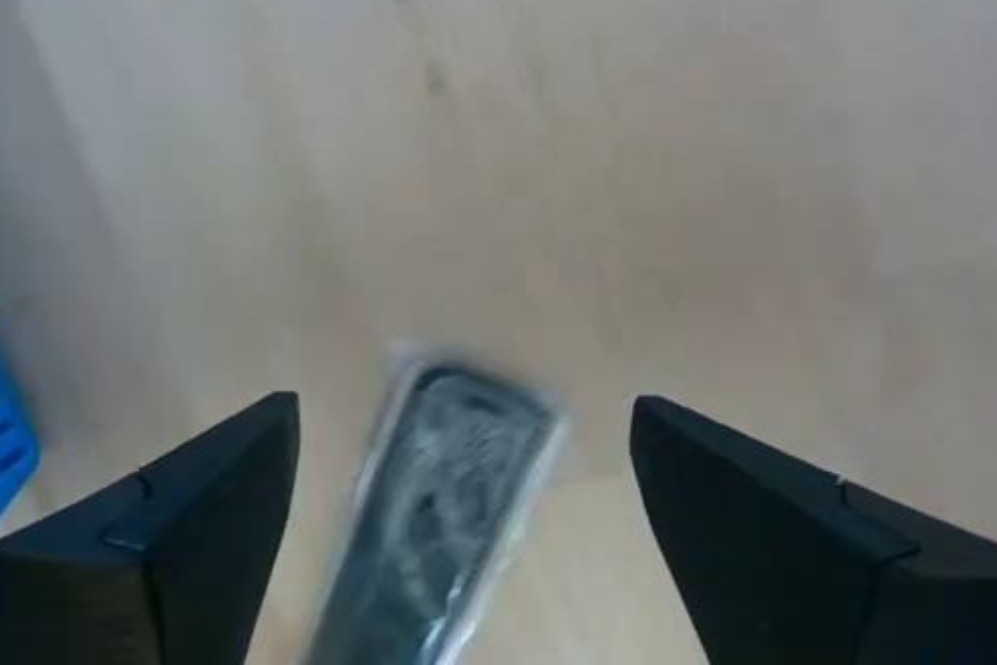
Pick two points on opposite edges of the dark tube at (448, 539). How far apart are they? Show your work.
Physical size ≈ 3.5 cm
Opposite edges: (356, 501), (499, 561)
Size in the image = sqrt((499 - 356)^2 + (561 - 501)^2) = 155 px
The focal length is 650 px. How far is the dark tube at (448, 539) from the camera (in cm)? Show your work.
Depth = focal length * physical size / size in the image = 650 * 3.5 / 155 = 14.7 cm
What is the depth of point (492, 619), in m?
0.150
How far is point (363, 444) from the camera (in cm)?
14.3
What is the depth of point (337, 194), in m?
0.129
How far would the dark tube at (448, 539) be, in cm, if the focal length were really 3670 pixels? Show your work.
Depth = focal length * physical size / size in the image = 3670 * 3.5 / 155 = 82.9 cm
